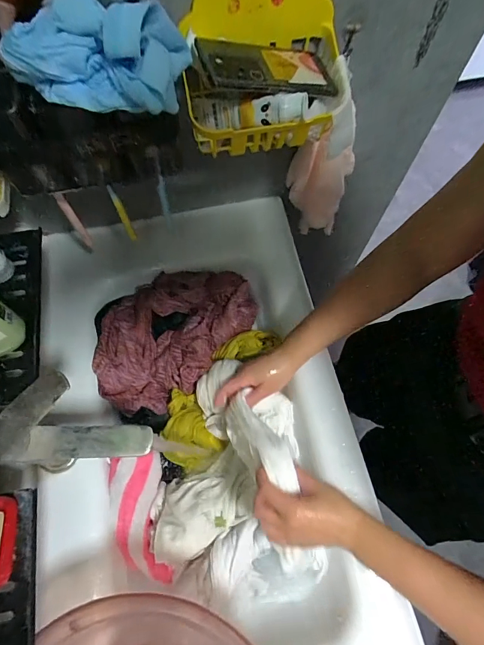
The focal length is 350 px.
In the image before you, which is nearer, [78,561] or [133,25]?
[133,25]

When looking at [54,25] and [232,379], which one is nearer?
[54,25]

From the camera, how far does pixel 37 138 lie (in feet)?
1.218

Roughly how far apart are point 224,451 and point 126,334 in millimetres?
244

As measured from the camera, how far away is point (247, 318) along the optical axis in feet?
2.050

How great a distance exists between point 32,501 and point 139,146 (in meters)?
0.409

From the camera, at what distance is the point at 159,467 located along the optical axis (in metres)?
0.536

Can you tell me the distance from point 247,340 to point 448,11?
1.673 ft

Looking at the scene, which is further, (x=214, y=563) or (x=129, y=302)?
(x=129, y=302)

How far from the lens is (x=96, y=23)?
0.293 metres

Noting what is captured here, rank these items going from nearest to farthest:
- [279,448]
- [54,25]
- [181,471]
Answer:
[54,25]
[279,448]
[181,471]

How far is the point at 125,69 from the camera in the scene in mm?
310

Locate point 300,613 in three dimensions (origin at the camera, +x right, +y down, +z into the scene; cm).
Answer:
(7.9, 40.0, 47.4)

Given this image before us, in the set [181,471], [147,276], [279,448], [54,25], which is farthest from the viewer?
[147,276]

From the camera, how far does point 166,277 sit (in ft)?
2.068

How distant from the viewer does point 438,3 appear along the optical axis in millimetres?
472

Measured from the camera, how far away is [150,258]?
67.0 cm

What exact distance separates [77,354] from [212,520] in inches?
13.31

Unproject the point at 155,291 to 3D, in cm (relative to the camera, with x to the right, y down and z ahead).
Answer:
(-15.4, -5.2, 61.2)

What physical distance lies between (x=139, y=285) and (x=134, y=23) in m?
0.420

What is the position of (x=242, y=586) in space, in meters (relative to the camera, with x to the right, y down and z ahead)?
(-0.001, 0.373, 0.483)

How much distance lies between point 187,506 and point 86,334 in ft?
1.082

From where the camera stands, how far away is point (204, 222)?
691 mm
